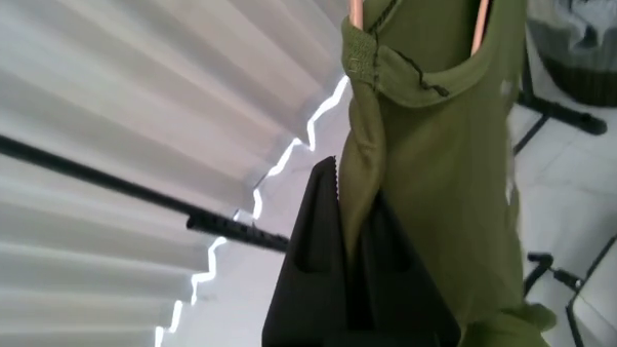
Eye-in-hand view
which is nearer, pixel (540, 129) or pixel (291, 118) Pixel (540, 129)
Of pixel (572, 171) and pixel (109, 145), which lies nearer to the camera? Pixel (572, 171)
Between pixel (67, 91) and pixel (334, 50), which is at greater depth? Pixel (334, 50)
